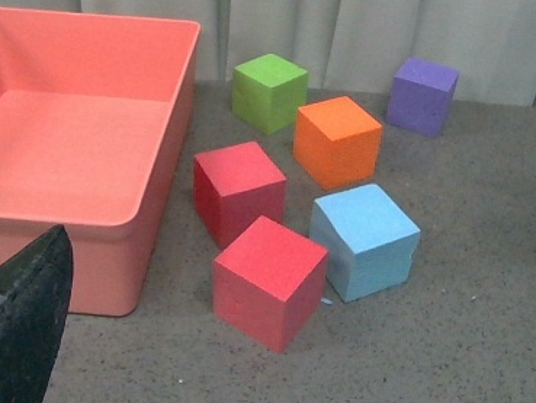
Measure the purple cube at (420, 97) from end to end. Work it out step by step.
Physical size ≈ 8.0 cm
Opposite edges: (411, 129), (430, 62)
Size in the image = √((430 − 411)² + (129 − 62)²) = 70 px
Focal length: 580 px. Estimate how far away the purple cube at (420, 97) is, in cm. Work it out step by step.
Depth = focal length × physical size ÷ size in the image = 580 × 8.0 ÷ 70 = 66.3 cm
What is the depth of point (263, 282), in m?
0.38
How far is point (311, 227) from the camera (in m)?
0.47
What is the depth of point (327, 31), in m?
0.72
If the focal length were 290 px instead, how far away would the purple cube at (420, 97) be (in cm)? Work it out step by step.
Depth = focal length × physical size ÷ size in the image = 290 × 8.0 ÷ 70 = 33.1 cm
